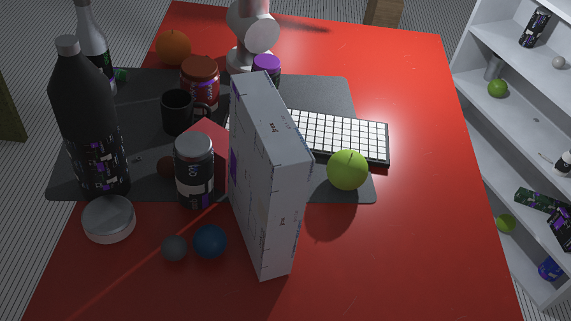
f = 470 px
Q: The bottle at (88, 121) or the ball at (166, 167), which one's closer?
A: the bottle
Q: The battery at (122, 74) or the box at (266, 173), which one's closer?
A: the box
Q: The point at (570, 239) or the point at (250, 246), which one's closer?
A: the point at (250, 246)
